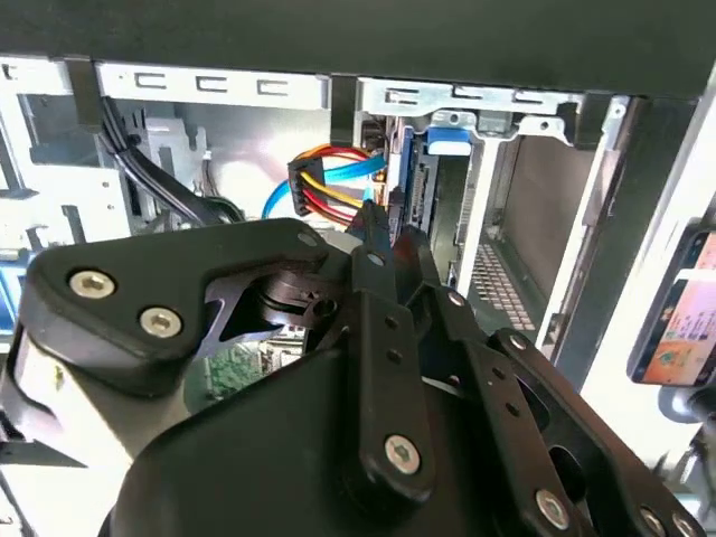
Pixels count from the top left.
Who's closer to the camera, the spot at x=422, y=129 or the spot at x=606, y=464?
The spot at x=606, y=464 is in front.

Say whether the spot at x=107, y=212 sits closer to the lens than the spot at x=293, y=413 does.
No.

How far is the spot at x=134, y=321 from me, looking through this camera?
I'd say 71 mm.

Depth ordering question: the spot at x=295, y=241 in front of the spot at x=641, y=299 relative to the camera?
Yes.

